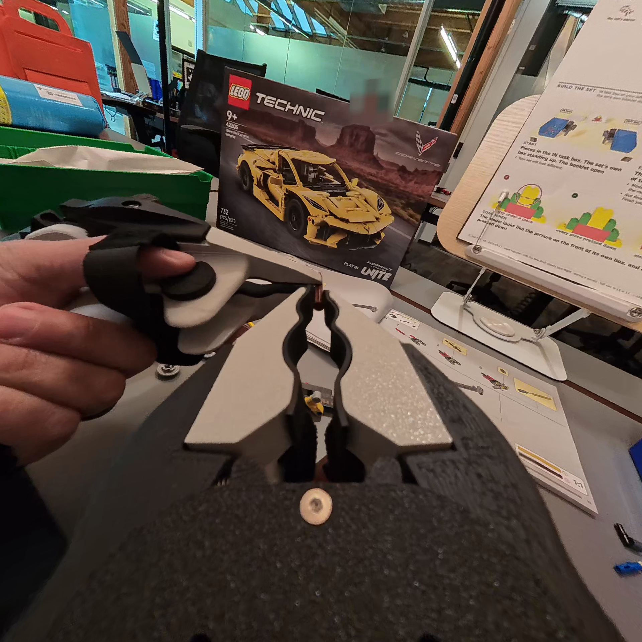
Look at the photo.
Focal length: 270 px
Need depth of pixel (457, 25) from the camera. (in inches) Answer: That's 126.8 inches.
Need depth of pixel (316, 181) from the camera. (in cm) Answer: 47.5 centimetres from the camera.
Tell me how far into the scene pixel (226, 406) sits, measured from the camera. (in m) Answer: The camera is 0.073 metres from pixel (226, 406).
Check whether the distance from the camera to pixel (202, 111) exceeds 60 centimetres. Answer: Yes
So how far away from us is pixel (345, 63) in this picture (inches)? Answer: Looks like 143.6 inches.
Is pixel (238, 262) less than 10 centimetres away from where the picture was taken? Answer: No
